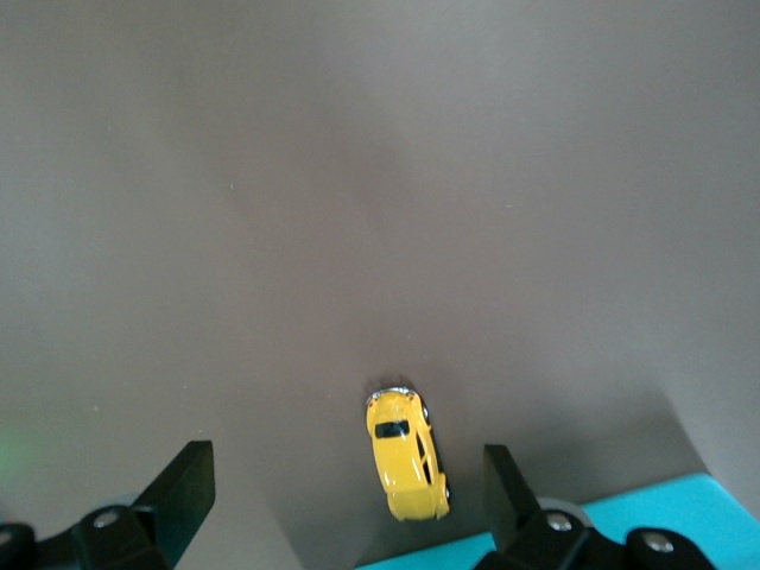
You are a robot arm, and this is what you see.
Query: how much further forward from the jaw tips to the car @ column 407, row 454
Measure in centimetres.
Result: about 15.7 centimetres
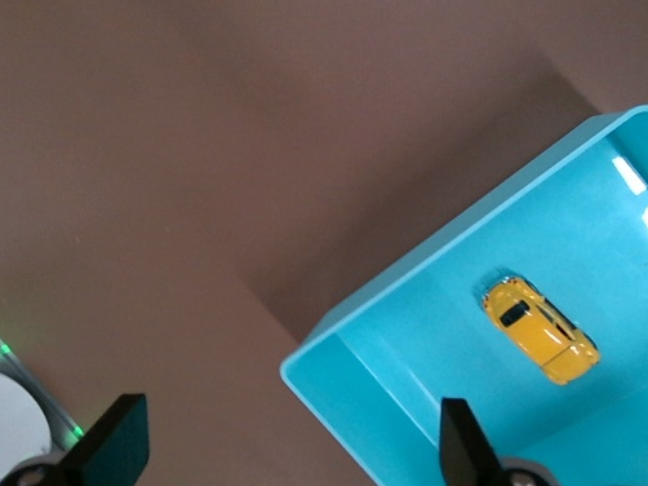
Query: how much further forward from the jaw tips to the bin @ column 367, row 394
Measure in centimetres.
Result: about 28.6 centimetres
